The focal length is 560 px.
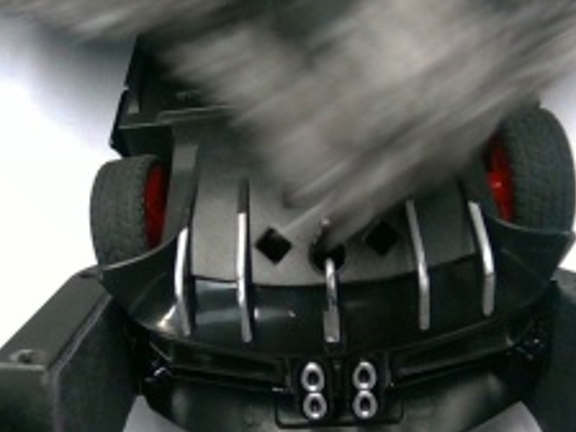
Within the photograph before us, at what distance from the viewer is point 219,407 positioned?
0.253ft

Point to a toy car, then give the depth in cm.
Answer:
(333, 291), 7.1 cm

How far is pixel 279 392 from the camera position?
75 mm

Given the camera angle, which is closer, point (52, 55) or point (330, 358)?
point (330, 358)

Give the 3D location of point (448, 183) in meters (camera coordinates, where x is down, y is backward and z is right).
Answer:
(-0.004, -0.078, 0.022)

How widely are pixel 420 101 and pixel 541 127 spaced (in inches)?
1.15

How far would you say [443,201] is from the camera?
77mm

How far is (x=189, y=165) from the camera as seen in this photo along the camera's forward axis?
7.9cm

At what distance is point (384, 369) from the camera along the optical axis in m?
0.073

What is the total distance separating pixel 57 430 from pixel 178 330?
0.061 feet

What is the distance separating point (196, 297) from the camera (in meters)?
0.074

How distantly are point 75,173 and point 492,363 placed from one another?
0.101 m

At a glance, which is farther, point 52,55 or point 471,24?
point 52,55

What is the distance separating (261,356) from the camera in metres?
0.072

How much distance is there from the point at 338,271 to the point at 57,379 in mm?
36

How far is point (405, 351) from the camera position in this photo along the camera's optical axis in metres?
0.073

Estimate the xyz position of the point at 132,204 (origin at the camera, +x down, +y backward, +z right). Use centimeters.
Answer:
(-0.2, -7.8, -2.2)
